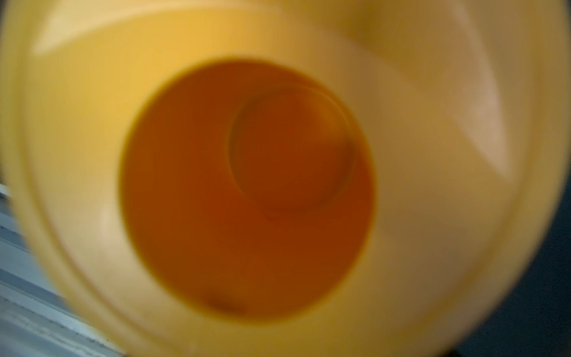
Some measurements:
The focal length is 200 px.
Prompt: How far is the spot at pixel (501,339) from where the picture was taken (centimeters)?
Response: 14.4 cm

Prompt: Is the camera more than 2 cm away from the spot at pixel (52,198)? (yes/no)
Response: Yes

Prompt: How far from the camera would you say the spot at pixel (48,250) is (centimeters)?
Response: 4.3 cm

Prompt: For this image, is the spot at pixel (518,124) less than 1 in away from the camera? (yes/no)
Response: No

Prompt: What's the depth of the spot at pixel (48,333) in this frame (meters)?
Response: 0.157 m

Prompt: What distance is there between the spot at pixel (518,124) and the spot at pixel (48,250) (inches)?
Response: 4.3 in

